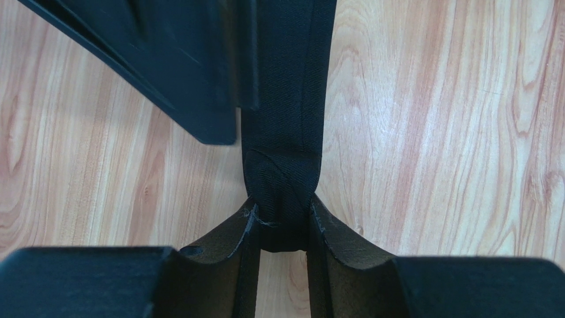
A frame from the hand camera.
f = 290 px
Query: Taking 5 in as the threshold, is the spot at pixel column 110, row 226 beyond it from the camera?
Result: yep
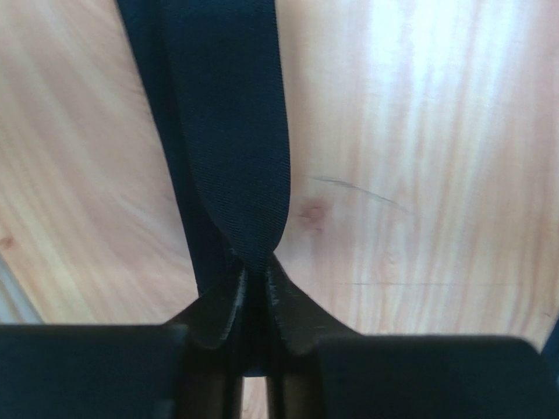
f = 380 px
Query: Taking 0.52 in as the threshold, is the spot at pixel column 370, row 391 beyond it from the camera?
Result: yep
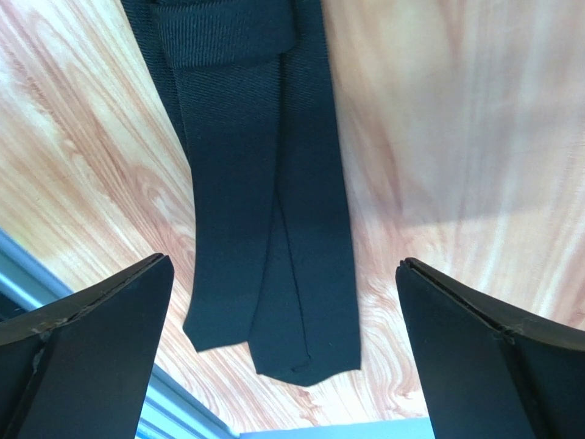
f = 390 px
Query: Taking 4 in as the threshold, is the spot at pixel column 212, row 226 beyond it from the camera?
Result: yep
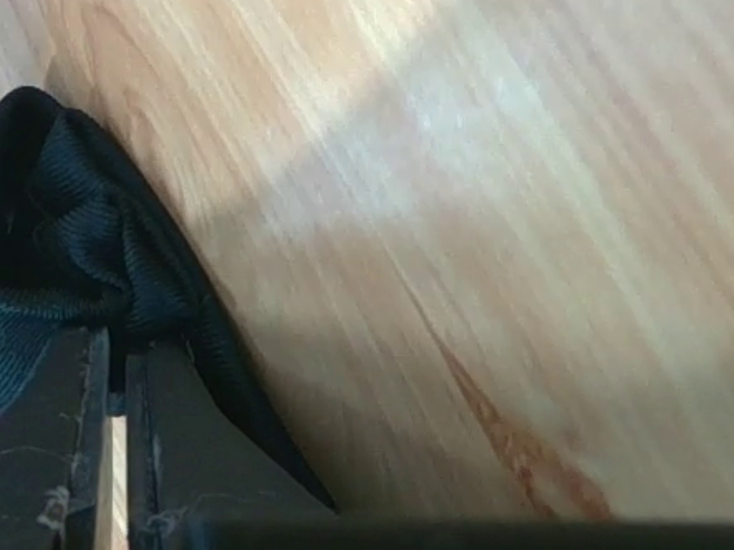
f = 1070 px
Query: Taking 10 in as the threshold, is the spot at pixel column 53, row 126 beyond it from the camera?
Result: nope
